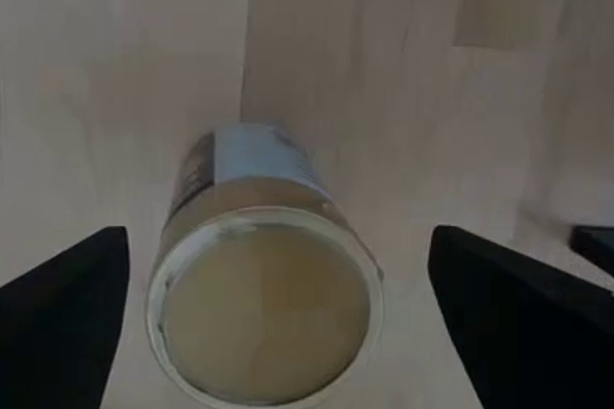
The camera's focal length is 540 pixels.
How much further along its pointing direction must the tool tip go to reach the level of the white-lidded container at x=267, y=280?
0.013 m
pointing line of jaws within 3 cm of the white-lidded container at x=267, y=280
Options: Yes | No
Yes
